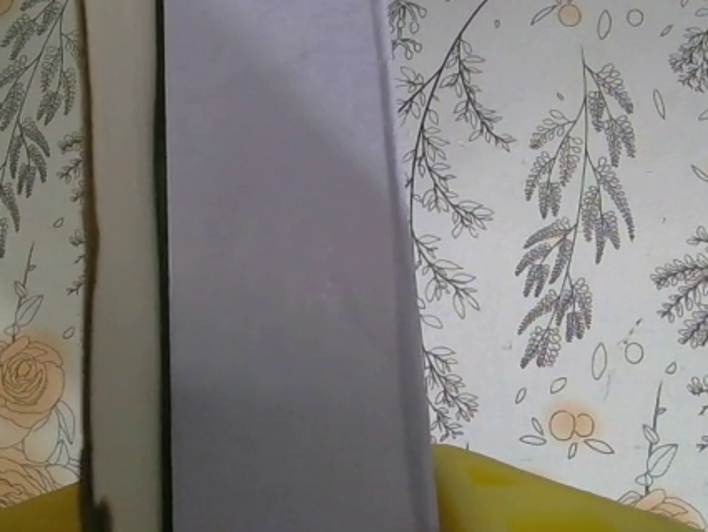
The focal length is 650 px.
Question: Give me the depth of the point at <283, 12>. No need to be exact.
Answer: About 81mm.

Question: How far does the point at <374, 211> lie from the point of view of this shot? No need to be exact.
Answer: About 79mm.

Question: Am I right that the point at <665, 211> is closer to the camera than the box at <278, 260>, or not? Yes or no?
Answer: No.

Question: how far is the box at <278, 260> from the point at <526, 125> in real life
No need to be exact.
Answer: About 170mm.

Question: What distance separates the point at <542, 203> from the camera? No need to be exact.
Answer: About 219mm.

Question: Is the gap between the camera and the point at <261, 90> smaller than 140mm? Yes or no?
Answer: Yes.

Question: depth from camera for the point at <526, 125>
No need to be exact.
Answer: About 224mm.

